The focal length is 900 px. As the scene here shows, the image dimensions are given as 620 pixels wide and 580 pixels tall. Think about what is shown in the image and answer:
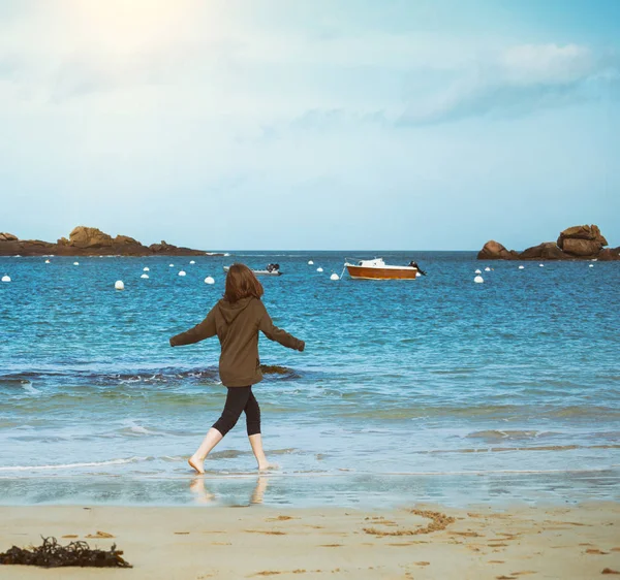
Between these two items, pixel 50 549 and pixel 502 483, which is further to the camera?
pixel 502 483

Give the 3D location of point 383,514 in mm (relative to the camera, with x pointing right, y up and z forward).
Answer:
(538, -1638, 6527)

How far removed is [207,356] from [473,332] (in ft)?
35.0

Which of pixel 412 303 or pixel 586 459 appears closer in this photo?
pixel 586 459

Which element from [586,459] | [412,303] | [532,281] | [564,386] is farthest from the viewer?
[532,281]

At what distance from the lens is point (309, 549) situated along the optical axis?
5.45 meters

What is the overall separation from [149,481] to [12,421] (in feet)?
17.1

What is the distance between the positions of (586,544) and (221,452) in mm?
5101

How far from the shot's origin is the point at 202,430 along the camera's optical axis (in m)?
11.8

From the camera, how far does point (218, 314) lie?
8047 millimetres

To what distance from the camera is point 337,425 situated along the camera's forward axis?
12.3 metres

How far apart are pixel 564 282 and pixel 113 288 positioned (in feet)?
121

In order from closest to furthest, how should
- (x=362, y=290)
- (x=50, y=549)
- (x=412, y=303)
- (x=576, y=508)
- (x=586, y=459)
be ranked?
(x=50, y=549)
(x=576, y=508)
(x=586, y=459)
(x=412, y=303)
(x=362, y=290)

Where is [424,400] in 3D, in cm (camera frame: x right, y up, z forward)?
(187, -182, 1469)

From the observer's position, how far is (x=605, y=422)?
1262 cm

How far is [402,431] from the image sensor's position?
38.5 ft

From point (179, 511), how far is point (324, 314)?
32.1 meters

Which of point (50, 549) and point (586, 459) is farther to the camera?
point (586, 459)

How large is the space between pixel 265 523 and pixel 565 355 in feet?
58.4

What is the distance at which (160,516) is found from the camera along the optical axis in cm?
644

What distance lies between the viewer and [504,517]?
6.41 meters

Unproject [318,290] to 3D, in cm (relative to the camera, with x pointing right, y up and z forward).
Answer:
(62, -4, 6372)

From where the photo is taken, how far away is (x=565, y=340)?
88.3ft
